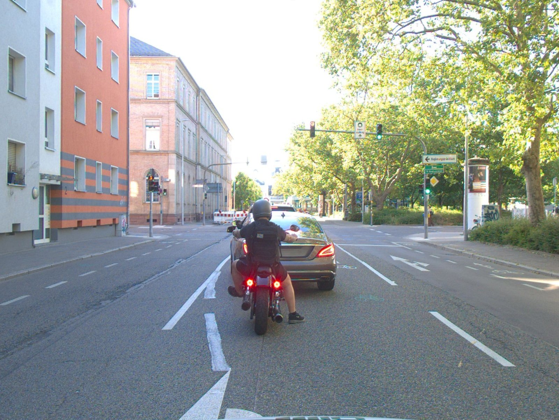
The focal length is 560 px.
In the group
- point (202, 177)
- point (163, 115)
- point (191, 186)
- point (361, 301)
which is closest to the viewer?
point (361, 301)

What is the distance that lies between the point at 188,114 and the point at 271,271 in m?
49.5

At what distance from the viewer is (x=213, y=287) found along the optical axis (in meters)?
11.1

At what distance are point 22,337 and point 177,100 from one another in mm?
44585

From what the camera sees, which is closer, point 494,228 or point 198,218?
point 494,228

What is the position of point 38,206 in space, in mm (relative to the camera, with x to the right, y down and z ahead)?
(-8364, -117, 19794)

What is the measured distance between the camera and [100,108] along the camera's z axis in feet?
88.0

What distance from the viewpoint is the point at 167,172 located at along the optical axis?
4835 cm

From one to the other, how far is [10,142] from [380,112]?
36.1 m

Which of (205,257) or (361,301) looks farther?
(205,257)

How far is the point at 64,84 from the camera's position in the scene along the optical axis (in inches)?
869

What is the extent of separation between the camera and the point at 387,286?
11.3 m

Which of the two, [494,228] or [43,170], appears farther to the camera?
[494,228]

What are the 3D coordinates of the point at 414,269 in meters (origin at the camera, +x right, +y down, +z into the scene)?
(3.51, 1.47, 14.64)

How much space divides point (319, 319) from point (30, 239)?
14.8m

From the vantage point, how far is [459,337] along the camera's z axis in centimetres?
683

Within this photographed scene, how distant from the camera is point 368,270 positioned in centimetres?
1409

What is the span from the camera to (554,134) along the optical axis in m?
21.8

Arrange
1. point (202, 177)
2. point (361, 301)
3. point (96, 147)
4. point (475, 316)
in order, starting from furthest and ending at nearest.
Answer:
point (202, 177)
point (96, 147)
point (361, 301)
point (475, 316)

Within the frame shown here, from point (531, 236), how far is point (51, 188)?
59.0ft

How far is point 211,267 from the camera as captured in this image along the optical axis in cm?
1490

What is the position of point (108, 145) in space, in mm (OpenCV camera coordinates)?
(-8379, -3030, 27784)

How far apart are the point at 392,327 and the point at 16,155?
1563 cm
